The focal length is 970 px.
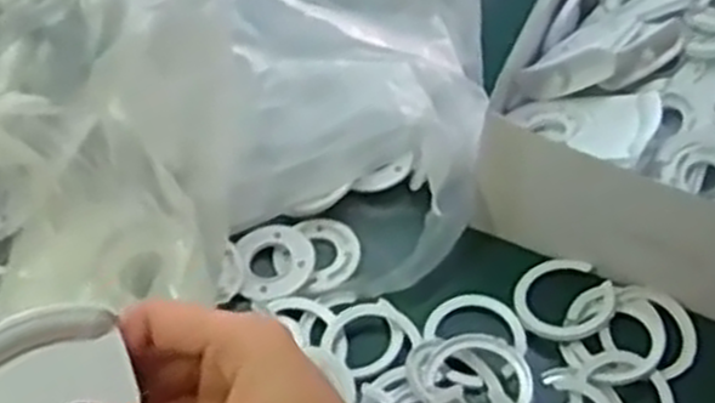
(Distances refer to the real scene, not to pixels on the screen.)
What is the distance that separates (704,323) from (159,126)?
0.293m

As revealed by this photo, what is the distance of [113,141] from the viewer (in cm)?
42.5

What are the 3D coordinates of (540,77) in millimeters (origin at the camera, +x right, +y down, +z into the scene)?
(98, -66, 508)

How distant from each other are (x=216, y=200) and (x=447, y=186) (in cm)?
11.5

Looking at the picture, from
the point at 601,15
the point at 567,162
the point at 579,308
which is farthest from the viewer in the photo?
the point at 601,15

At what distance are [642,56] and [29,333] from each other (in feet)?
1.092

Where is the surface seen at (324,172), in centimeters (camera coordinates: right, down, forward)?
(-1.6, -1.5, 49.8)

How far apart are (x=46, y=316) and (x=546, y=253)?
0.896 feet

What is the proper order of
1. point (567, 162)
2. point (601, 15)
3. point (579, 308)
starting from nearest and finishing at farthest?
point (567, 162) → point (579, 308) → point (601, 15)

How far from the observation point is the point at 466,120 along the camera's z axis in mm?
505

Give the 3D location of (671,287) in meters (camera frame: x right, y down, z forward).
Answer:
(0.165, 0.045, 0.496)

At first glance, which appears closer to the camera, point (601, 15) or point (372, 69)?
point (372, 69)

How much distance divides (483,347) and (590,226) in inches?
3.30

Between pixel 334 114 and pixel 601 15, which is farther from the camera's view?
pixel 601 15

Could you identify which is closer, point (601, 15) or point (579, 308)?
point (579, 308)

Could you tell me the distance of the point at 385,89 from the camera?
0.470m

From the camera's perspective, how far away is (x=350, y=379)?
17.69 inches

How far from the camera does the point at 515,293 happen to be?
0.501 m

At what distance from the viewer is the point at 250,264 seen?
1.685ft

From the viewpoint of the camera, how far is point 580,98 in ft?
1.643

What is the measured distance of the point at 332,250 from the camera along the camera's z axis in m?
0.518

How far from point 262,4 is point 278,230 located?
11.8 centimetres

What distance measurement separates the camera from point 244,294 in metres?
0.499
